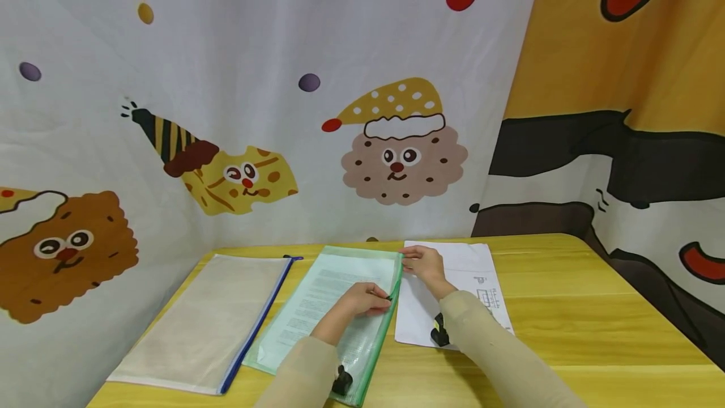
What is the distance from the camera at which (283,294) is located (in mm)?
602

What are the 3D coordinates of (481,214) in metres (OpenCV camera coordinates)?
(0.311, 0.028, 0.679)

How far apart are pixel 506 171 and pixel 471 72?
0.846 feet

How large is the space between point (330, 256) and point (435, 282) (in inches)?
11.33

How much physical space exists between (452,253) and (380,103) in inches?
17.22

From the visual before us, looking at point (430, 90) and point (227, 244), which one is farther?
point (227, 244)

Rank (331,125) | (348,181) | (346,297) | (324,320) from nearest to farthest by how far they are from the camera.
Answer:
(324,320) < (346,297) < (331,125) < (348,181)

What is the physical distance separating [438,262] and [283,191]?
0.388 metres

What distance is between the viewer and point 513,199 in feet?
2.129

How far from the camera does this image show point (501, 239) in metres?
0.702

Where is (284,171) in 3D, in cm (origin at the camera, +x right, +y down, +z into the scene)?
(-16.9, -8.2, 58.9)

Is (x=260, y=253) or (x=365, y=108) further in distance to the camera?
(x=260, y=253)

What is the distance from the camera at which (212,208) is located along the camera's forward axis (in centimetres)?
65.7

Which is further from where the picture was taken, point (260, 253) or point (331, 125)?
point (260, 253)

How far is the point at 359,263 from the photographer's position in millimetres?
645

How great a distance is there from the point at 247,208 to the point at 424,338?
510mm

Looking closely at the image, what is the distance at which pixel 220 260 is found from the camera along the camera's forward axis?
700 millimetres

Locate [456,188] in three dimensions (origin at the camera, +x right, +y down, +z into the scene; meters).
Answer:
(0.224, -0.041, 0.619)

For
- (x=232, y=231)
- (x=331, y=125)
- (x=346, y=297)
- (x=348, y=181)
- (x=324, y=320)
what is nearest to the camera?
(x=324, y=320)

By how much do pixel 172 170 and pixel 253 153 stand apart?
7.27 inches

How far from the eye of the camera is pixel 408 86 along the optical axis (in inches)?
18.53

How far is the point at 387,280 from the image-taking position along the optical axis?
0.597 metres

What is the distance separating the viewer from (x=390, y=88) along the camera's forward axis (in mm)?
471
